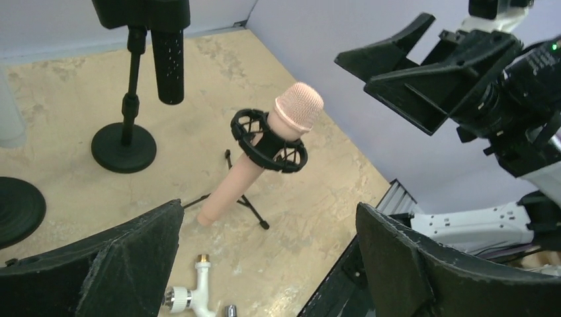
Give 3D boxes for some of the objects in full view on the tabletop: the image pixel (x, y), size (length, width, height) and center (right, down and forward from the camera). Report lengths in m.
1. black tripod stand: [125, 147]; [0.103, 0.098, 0.273]; [-0.236, -0.082, 0.448] m

